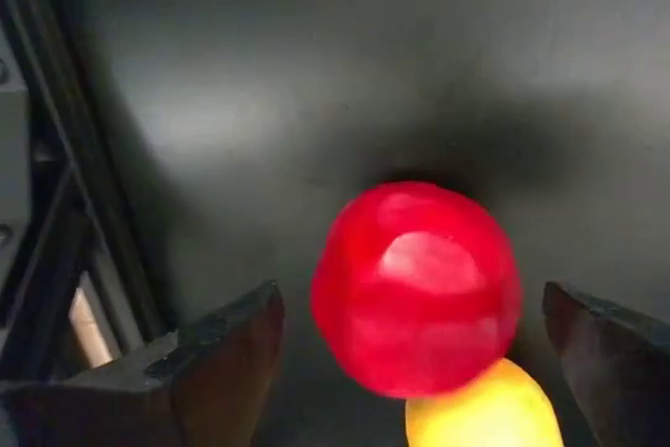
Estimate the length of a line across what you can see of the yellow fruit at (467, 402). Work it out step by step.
Physical size ≈ 5.4 cm
Endpoints: (407, 402), (549, 402)
Size in the image = 549 − 407 = 142 px
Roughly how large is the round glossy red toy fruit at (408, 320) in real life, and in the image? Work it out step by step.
Physical size ≈ 6.5 cm
Endpoints: (382, 394), (454, 193)
Size in the image = √((454 − 382)² + (394 − 193)²) = 214 px
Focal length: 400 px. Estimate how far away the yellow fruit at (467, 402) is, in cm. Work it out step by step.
Distance = focal length × physical size ÷ size in the image = 400 × 5.4 ÷ 142 = 15.2 cm
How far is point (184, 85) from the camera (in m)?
0.15
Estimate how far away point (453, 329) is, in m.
0.11
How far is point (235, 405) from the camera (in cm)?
7.8
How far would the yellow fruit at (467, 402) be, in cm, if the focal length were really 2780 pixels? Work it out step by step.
Distance = focal length × physical size ÷ size in the image = 2780 × 5.4 ÷ 142 = 105.7 cm
